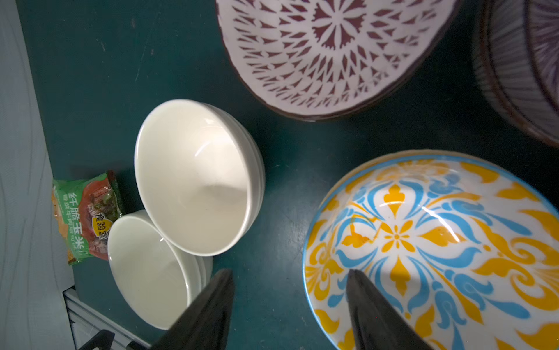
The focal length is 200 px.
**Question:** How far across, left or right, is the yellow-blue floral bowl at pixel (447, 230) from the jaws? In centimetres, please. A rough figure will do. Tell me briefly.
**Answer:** Probably 11 cm to the right.

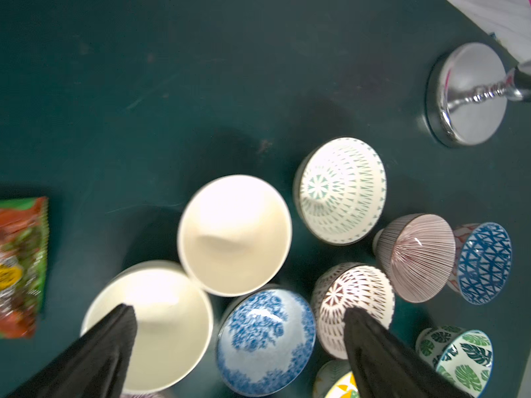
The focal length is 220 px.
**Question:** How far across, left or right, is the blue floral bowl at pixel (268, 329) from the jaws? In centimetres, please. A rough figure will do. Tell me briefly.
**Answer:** Probably 4 cm to the right.

